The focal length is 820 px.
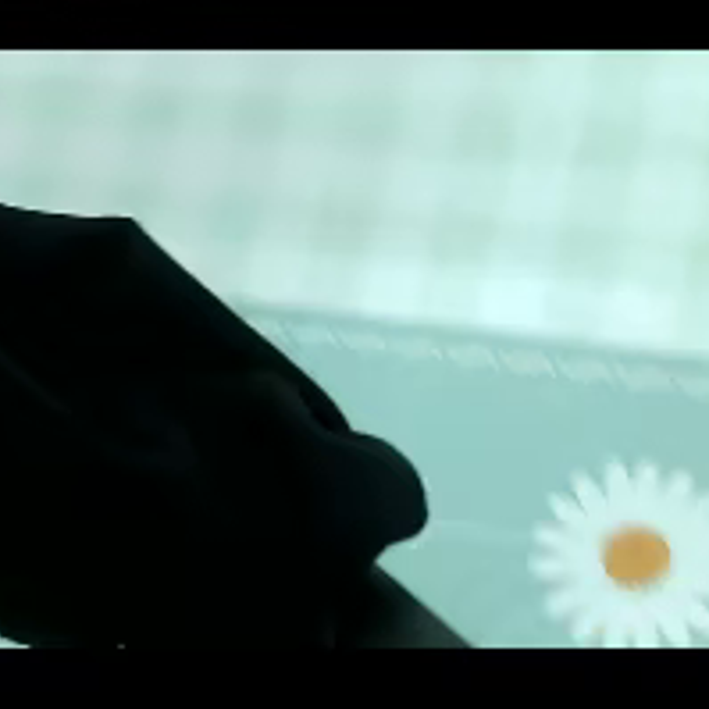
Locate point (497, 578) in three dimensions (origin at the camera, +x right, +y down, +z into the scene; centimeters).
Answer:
(8.7, 13.7, 49.8)

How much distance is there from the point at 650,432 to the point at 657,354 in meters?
0.048

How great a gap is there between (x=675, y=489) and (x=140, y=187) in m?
0.402

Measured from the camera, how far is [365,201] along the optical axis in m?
0.553

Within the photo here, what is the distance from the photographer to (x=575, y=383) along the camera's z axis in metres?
0.514

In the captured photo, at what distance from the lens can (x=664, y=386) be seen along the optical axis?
19.94 inches

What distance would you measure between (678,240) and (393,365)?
0.623 feet

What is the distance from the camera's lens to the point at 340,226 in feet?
1.812

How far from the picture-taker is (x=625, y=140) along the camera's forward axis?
1.759 ft

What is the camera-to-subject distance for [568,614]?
0.489m

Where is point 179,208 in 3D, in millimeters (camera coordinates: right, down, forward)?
(-122, -102, 568)

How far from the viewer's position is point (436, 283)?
1.762 feet

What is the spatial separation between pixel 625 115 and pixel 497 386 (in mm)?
191

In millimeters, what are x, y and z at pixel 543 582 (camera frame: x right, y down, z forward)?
(113, 137, 494)

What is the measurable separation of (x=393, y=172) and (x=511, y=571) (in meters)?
0.268

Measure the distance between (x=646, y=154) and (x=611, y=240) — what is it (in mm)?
59

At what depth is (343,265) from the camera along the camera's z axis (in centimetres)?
54.8

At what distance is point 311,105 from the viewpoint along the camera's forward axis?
0.569 metres
